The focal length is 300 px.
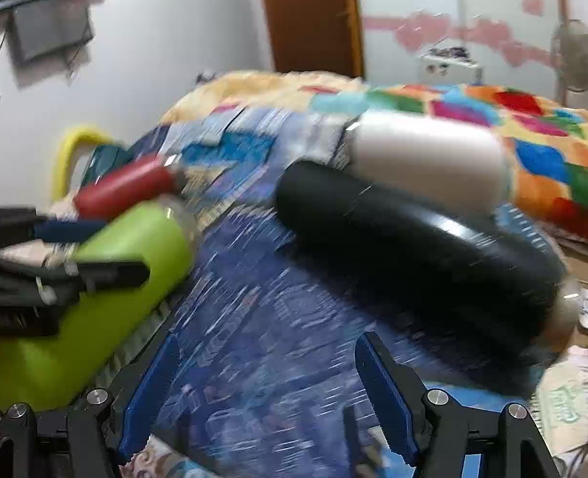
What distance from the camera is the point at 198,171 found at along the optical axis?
380mm

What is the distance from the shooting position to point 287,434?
0.12 meters

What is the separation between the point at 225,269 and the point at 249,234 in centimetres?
4.7

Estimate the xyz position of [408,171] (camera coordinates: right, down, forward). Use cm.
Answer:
(9.2, -5.5, 22.5)

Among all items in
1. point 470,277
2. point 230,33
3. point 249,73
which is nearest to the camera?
point 470,277

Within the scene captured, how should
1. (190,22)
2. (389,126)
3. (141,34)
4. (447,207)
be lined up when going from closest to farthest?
(447,207) → (389,126) → (141,34) → (190,22)

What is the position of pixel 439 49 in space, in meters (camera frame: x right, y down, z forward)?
(0.882, -1.128, 1.360)

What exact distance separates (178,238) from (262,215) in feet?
0.34

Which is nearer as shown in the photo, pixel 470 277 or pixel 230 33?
pixel 470 277

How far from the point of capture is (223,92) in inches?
31.09

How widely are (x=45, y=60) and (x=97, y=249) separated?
1387 millimetres

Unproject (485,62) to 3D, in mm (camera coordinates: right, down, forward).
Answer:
(1265, -1160, 1396)

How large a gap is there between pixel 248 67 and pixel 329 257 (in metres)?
2.65

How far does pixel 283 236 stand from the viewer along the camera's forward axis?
0.24m

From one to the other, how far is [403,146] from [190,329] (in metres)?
0.21

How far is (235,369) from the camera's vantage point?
0.483ft

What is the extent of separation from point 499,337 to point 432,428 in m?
0.09

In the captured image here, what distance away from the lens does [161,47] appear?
1.41 metres

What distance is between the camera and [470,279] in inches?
4.99

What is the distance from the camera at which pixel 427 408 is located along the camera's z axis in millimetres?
68

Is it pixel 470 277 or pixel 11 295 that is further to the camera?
pixel 470 277

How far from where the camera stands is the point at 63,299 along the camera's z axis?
9.2cm

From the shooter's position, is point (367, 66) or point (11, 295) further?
point (367, 66)
